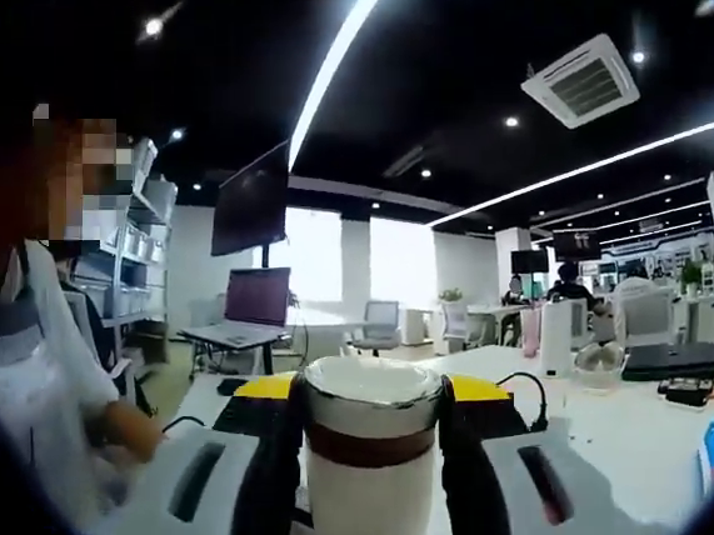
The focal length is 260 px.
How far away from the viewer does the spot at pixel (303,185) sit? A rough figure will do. The camera is 407 cm from the spot at pixel (303,185).
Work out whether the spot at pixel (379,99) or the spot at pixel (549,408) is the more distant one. The spot at pixel (379,99) lies farther out.
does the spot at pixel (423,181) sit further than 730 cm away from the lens No
